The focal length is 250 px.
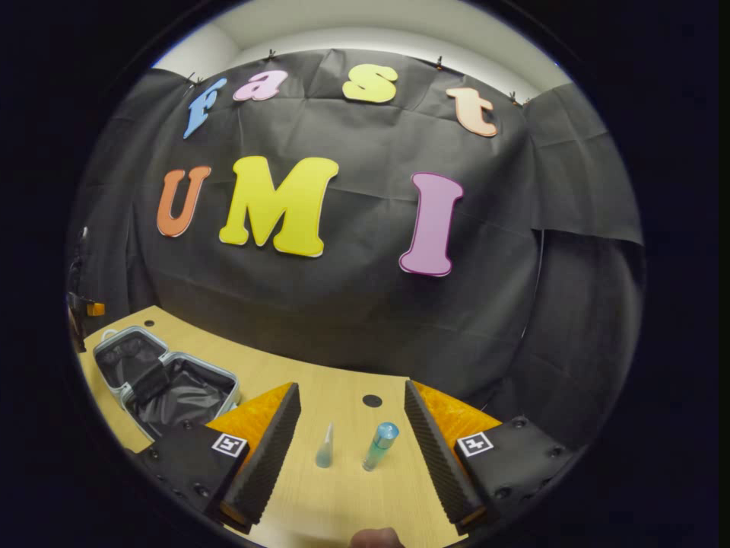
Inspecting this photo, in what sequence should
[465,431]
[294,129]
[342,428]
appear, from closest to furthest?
1. [465,431]
2. [342,428]
3. [294,129]

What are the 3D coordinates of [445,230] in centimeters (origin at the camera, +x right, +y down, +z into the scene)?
(23.1, -14.5, 67.8)

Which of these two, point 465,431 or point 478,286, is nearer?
point 465,431

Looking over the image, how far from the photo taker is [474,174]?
2.145ft

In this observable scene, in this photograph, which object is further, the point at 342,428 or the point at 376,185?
the point at 376,185

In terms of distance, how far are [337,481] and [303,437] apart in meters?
0.144

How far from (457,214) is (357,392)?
64.1 centimetres

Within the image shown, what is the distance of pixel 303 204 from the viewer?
0.679 meters

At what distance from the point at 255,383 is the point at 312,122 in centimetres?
89.2

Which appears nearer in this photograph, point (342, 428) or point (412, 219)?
point (342, 428)

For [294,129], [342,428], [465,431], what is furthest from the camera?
[294,129]

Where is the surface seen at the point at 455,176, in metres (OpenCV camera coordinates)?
(0.269, -0.332, 0.655)

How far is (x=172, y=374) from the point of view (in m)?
0.416

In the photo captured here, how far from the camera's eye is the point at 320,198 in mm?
676

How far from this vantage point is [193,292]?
0.702m

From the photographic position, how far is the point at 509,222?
0.687m

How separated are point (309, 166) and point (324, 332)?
1.882ft

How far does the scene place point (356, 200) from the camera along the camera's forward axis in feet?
2.230

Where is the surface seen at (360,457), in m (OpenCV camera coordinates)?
(-0.002, 0.422, 0.377)

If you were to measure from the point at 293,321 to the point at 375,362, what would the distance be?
0.986 feet

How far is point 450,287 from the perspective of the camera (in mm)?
709

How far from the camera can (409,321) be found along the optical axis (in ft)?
2.393

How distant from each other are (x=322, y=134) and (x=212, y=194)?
397mm
